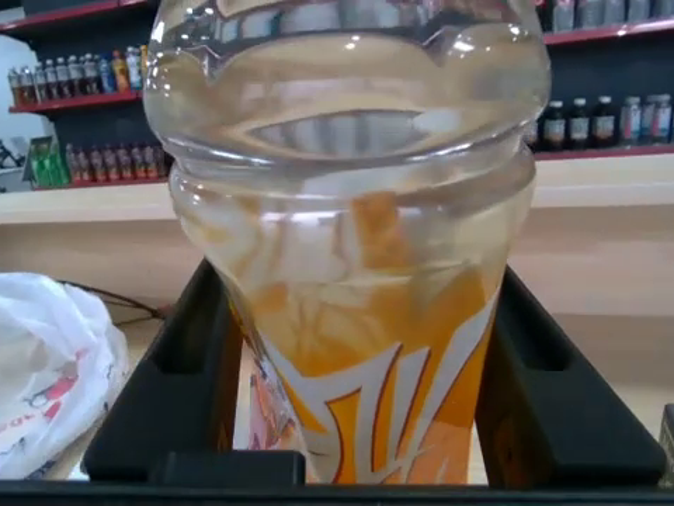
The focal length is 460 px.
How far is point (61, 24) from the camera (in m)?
2.058
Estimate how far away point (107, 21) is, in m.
2.044
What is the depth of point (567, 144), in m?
1.726
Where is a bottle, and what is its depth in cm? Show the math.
Location: (579, 121)
Opposite edges: (579, 99), (579, 149)
Size in pixels = 149 - 99 = 50 px
Physical size ~ 18.9 cm
Depth = focal length * physical size / size in pixels = 460 * 18.9 / 50 = 173.9 cm
